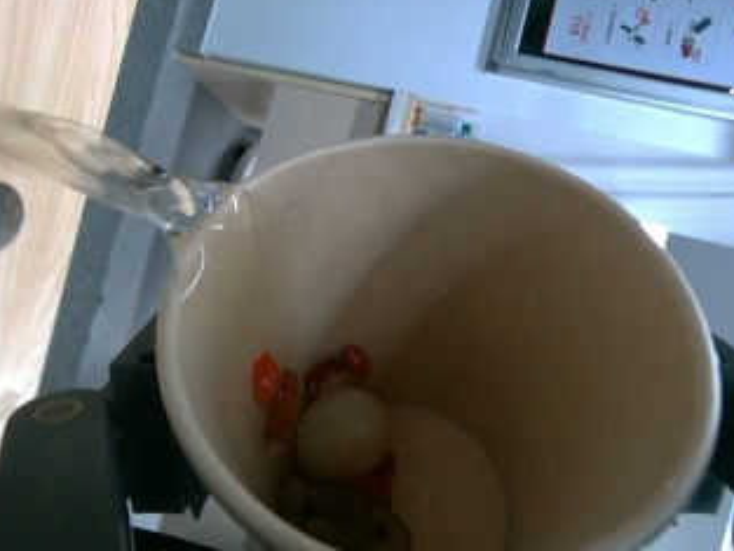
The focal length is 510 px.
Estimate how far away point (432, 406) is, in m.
0.148
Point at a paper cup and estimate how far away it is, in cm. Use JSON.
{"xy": [439, 341], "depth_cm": 13.3}
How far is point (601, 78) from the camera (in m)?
1.340
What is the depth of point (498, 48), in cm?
137.7
